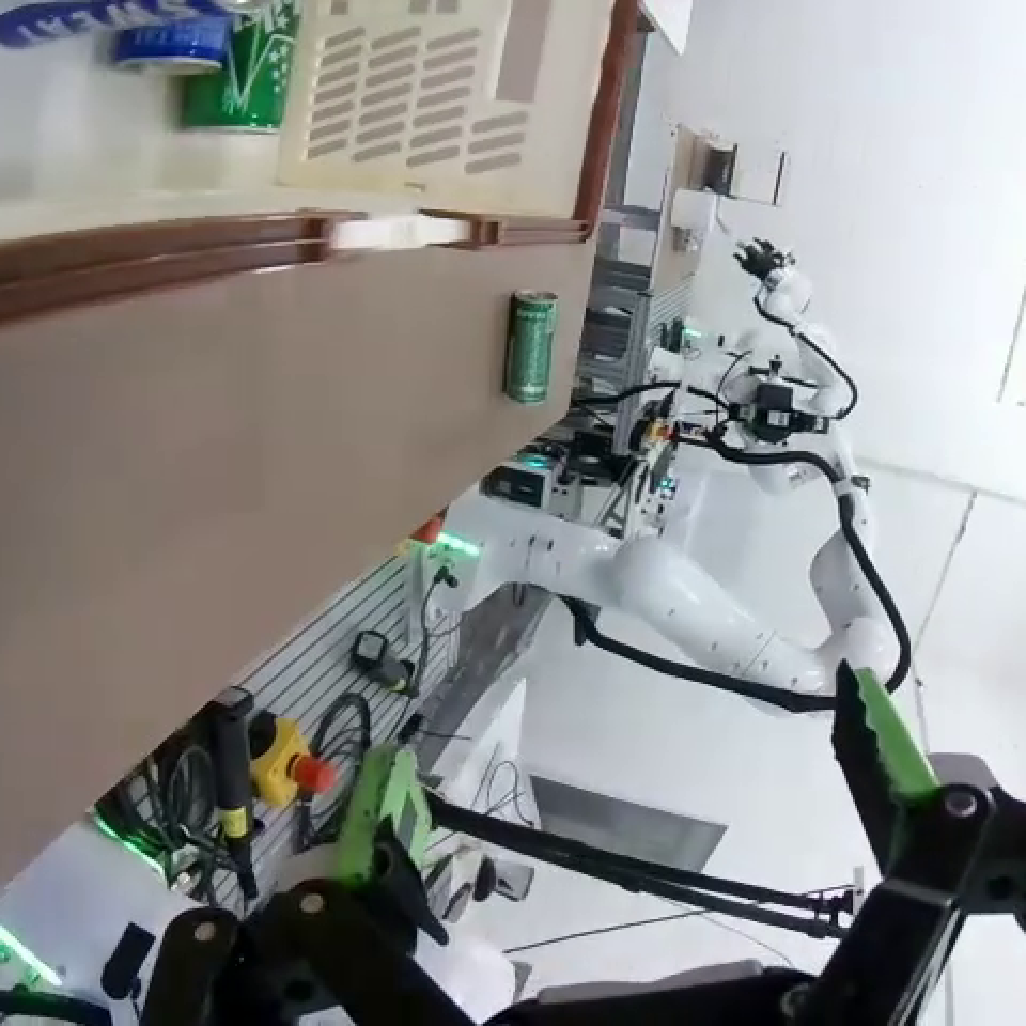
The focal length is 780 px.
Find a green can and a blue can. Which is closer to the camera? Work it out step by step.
Green can: pixel (533, 308), depth: about 87.8 cm
Blue can: pixel (187, 48), depth: about 26.2 cm
Depths: 26.2 < 87.8
Answer: blue can
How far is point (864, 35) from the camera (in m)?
3.513
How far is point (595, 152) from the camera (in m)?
0.368
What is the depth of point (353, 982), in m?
0.080
